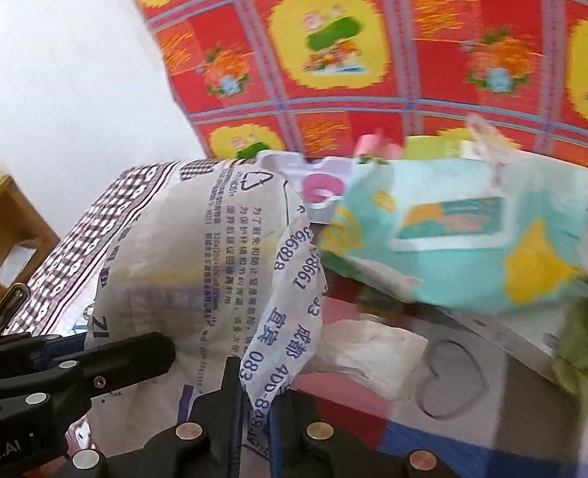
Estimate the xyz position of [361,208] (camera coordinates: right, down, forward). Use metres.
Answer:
(0.054, -0.025, 0.264)

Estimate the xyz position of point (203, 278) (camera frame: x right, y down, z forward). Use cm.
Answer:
(-3.7, 1.6, 13.4)

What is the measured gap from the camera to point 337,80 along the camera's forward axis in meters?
0.320

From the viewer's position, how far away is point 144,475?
53 mm

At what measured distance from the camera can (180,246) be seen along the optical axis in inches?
5.43

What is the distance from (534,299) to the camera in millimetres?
144

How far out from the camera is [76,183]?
0.712 meters

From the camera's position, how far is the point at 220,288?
13.3cm

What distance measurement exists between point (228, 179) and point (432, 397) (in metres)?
0.179

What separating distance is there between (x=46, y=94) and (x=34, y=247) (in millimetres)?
924

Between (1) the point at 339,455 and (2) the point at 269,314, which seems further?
(2) the point at 269,314

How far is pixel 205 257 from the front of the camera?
136 mm

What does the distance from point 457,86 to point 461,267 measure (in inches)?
7.66

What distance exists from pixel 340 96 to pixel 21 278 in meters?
1.430

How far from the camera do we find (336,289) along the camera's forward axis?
264 millimetres

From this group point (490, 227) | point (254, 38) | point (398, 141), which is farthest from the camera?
point (398, 141)

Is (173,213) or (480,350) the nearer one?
(173,213)

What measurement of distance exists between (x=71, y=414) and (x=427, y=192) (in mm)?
271

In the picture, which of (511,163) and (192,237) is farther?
(511,163)

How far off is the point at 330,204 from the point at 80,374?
0.237 meters

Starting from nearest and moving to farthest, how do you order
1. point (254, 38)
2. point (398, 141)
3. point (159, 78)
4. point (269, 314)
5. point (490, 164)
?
point (269, 314), point (490, 164), point (254, 38), point (398, 141), point (159, 78)

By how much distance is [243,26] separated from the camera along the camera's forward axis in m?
0.299

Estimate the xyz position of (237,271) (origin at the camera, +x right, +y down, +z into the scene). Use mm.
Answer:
(-23, 13, 133)
